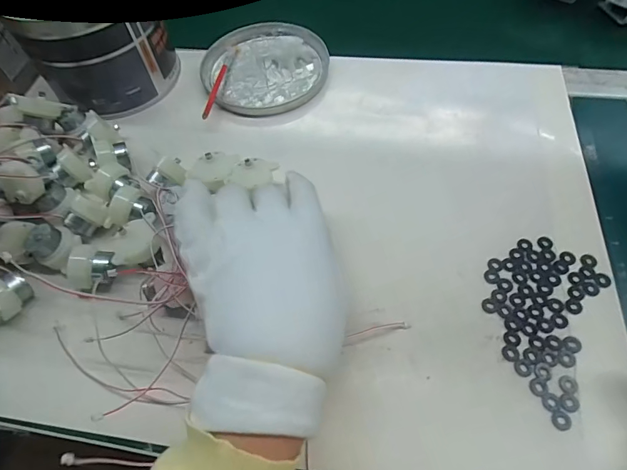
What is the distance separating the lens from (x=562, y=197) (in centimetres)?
32.6

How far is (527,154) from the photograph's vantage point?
1.127 feet

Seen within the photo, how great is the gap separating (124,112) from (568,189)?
41.2 centimetres

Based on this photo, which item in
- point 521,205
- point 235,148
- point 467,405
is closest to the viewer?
point 467,405

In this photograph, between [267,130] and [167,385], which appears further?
[267,130]

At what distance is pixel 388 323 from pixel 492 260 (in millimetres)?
93

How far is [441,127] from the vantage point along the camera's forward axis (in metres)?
0.362

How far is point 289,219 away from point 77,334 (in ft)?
0.571

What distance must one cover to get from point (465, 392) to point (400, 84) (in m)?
0.292

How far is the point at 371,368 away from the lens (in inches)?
10.31

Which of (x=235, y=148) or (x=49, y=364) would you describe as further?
(x=235, y=148)

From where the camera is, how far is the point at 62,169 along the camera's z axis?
0.340 m

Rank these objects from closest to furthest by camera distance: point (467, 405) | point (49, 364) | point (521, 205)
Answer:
point (467, 405) → point (49, 364) → point (521, 205)

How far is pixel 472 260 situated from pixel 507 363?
0.074m

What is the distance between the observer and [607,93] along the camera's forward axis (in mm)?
382

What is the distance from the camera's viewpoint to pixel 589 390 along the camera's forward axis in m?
0.251

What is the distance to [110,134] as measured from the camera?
1.207ft

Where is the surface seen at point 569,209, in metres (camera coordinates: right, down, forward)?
(0.200, -0.020, 0.320)

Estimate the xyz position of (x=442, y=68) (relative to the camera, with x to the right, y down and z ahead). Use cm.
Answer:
(13.0, -16.8, 41.4)

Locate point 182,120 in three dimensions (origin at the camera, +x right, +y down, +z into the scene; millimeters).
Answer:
(-128, -112, 401)

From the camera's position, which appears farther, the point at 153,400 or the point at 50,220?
the point at 50,220

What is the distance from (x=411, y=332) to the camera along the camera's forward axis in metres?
0.277

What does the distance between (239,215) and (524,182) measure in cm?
23.4
